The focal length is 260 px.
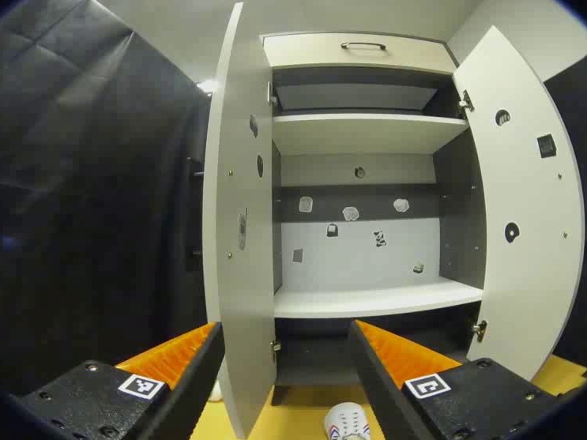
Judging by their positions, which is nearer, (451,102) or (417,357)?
(417,357)

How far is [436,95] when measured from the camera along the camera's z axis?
0.562 meters

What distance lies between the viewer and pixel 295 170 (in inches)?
27.59

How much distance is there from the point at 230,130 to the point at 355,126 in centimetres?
37.2

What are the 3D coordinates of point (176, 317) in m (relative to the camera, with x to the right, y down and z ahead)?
(-0.430, 0.419, 0.801)

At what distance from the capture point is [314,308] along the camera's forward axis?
465 mm

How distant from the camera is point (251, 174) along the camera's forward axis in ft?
1.080

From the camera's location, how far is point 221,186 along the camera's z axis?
226mm

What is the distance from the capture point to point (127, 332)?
560 mm

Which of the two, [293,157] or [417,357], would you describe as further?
[293,157]

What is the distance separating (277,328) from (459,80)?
898mm

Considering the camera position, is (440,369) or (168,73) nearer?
(440,369)

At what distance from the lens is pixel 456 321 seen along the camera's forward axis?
0.495 meters

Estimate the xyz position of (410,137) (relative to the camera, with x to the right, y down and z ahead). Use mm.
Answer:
(304, -238, 571)

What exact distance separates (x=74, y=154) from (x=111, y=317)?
498 mm

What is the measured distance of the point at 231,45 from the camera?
0.730 ft

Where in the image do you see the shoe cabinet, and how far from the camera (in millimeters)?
(366, 161), 694 millimeters

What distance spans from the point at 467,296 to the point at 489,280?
0.064 m

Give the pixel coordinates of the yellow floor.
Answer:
(287, 437)
